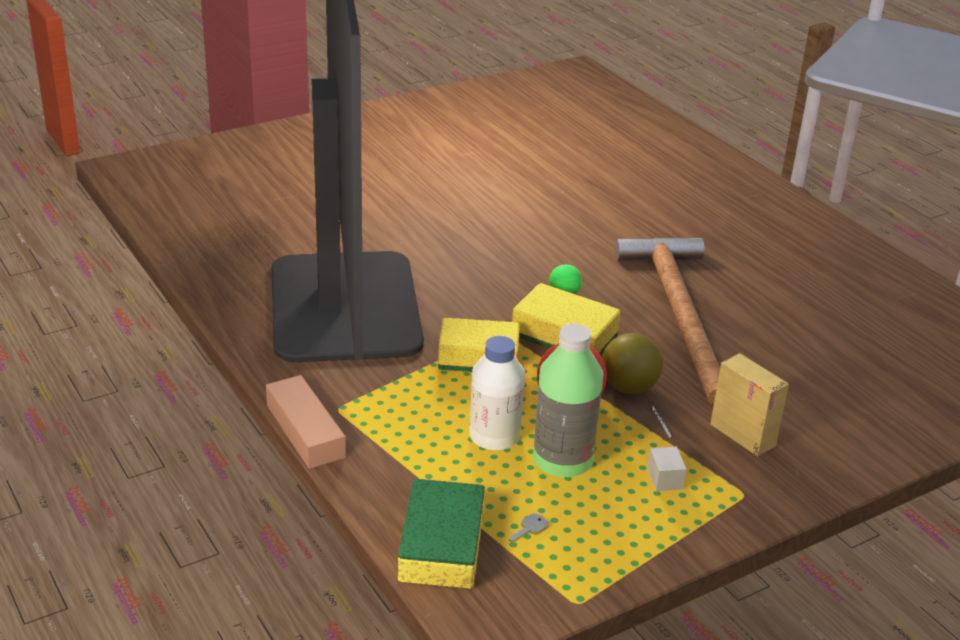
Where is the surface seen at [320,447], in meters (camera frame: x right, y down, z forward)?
(-0.159, 0.127, 1.327)

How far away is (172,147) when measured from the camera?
190.6cm

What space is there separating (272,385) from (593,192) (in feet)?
2.081

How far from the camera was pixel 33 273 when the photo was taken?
2804mm

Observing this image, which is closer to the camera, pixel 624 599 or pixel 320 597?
pixel 624 599

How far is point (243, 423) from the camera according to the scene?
7.929 ft

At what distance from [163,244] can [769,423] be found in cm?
79.3

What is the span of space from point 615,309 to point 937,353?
0.381 metres

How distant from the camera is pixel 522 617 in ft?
3.876

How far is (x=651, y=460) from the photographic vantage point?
52.78 inches

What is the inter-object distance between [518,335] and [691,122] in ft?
2.306

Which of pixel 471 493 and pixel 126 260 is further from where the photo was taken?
pixel 126 260

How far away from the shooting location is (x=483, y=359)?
4.392 feet

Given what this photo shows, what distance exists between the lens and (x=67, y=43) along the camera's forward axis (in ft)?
12.534

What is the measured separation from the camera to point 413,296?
5.215ft

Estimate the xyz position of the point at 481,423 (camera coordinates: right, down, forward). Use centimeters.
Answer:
(0.2, 10.6, 135.9)

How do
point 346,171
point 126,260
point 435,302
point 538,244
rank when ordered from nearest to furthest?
point 346,171, point 435,302, point 538,244, point 126,260
